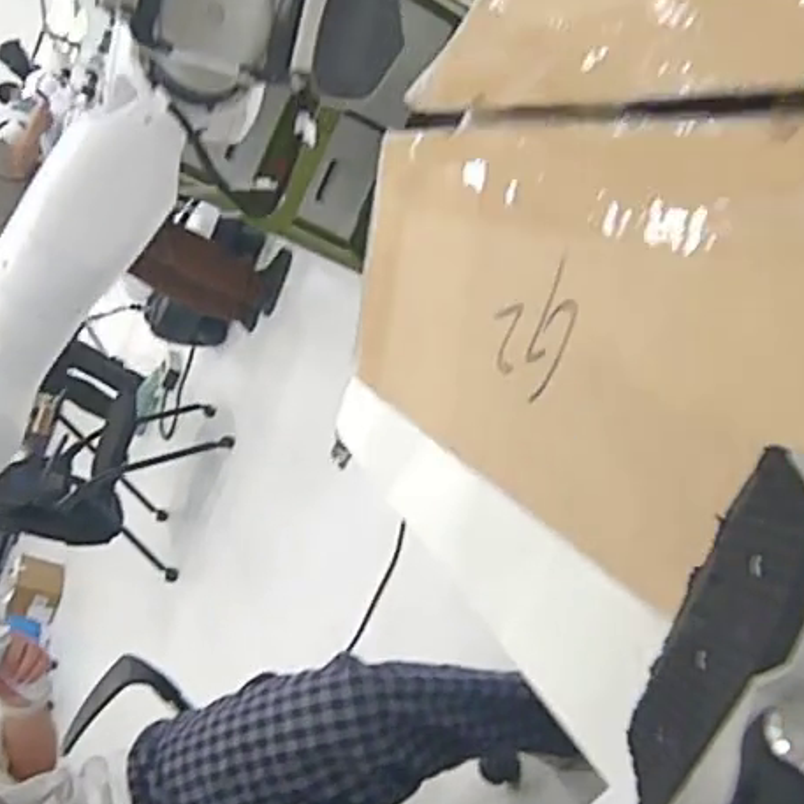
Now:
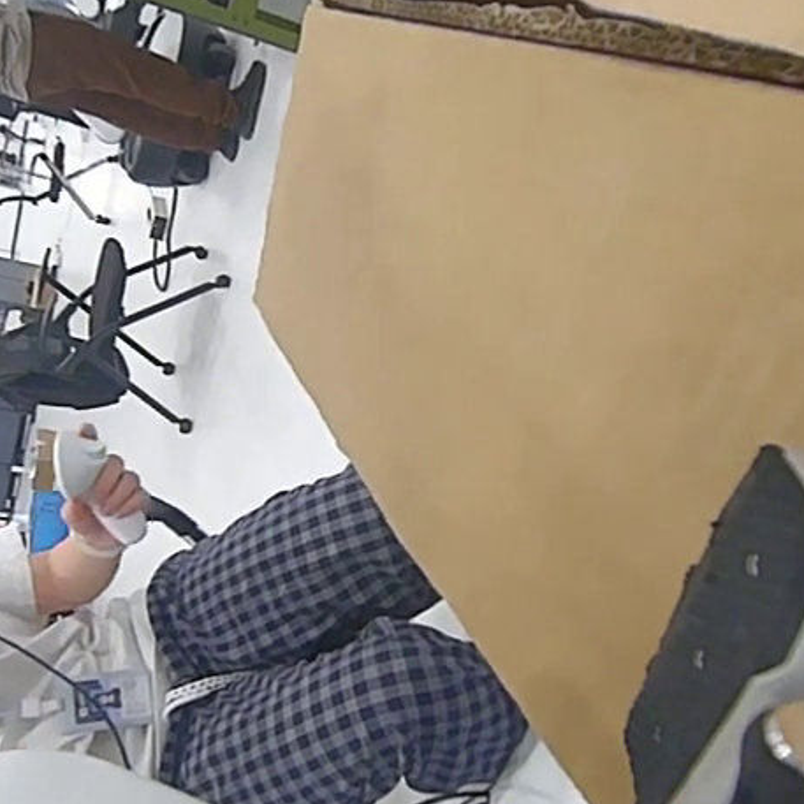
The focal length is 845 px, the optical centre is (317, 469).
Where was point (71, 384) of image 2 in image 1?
[65, 520]
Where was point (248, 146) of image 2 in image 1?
[267, 321]
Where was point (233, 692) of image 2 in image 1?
out of view
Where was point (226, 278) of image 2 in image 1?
[230, 440]
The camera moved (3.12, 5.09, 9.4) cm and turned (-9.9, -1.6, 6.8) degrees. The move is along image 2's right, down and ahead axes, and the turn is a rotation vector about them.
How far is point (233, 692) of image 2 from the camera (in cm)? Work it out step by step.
Match in image 1: out of view, so can't triangulate
Estimated depth: about 89.2 cm
